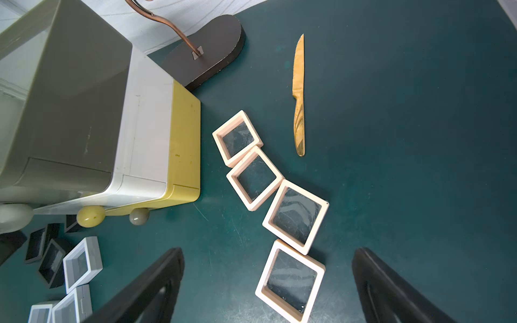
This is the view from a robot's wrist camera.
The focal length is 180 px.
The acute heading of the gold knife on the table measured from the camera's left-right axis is 87°.
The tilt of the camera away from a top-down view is 26°.
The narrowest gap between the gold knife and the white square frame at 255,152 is 40 mm.
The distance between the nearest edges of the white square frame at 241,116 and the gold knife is 53 mm.
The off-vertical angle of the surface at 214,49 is 89°.
